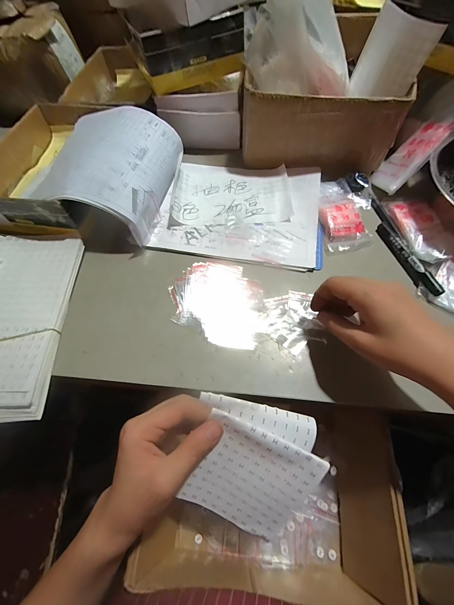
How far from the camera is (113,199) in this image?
347mm

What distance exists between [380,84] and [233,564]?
71.3 centimetres

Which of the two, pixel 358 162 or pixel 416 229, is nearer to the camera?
pixel 416 229

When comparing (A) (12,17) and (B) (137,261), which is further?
(A) (12,17)

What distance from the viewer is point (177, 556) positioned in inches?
12.69

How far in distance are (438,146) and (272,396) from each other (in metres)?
0.439

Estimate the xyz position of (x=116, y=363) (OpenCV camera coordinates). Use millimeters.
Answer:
(-139, 76, 314)

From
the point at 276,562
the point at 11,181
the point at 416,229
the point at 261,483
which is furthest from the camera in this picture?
the point at 11,181

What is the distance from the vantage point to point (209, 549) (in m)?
0.337

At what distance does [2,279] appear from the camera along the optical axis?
1.177 feet

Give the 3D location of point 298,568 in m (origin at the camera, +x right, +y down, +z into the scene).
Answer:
(0.091, 0.341, 0.321)

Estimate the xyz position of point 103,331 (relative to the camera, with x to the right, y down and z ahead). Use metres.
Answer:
(-0.166, 0.039, 0.336)

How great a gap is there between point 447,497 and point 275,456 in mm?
547

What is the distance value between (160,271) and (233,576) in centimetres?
38.9

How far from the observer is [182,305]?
343mm

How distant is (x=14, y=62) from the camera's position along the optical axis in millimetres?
479

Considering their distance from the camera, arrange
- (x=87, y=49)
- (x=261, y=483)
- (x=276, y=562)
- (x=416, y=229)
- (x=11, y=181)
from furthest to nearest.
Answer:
(x=87, y=49) > (x=11, y=181) > (x=416, y=229) > (x=276, y=562) > (x=261, y=483)

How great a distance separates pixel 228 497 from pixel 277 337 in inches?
7.16

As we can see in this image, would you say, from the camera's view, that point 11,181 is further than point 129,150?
Yes

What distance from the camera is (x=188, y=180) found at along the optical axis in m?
0.457

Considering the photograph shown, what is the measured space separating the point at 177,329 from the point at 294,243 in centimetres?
22.0

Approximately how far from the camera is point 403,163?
0.398m

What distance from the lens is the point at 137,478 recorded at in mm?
213
